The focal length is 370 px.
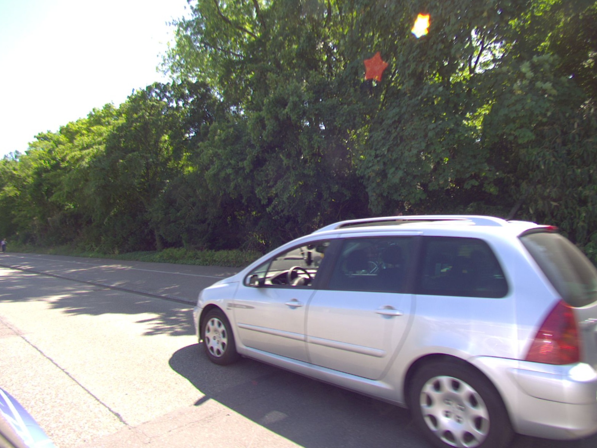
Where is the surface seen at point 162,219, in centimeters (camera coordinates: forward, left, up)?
(2047, 732, 25)

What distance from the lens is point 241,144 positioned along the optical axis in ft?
43.4

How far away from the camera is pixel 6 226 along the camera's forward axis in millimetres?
51615

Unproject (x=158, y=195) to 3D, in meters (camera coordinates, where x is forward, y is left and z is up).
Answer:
(20.41, 7.57, 1.50)

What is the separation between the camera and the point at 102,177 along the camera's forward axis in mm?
22784

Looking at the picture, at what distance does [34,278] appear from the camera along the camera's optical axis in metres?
10.4

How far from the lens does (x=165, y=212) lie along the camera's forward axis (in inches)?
803

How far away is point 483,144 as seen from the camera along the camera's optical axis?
850cm

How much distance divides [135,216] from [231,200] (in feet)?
22.4

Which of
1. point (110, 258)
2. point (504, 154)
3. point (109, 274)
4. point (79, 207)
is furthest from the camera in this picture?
point (79, 207)

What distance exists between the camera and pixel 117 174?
2404 cm

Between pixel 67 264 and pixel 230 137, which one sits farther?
pixel 67 264

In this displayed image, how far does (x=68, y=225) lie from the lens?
108 feet

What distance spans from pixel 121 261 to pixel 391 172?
11.3m

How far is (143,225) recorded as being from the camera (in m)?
24.1

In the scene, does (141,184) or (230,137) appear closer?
(230,137)

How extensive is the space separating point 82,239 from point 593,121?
31.0 m

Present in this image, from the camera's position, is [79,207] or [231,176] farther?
[79,207]

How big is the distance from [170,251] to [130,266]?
508 cm

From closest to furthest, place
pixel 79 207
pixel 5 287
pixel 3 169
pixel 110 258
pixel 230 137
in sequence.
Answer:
pixel 5 287 < pixel 230 137 < pixel 110 258 < pixel 79 207 < pixel 3 169

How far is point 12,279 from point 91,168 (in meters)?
15.6

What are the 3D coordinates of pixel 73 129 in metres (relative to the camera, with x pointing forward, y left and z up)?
(29.28, 17.34, 7.07)

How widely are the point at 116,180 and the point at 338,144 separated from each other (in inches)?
660
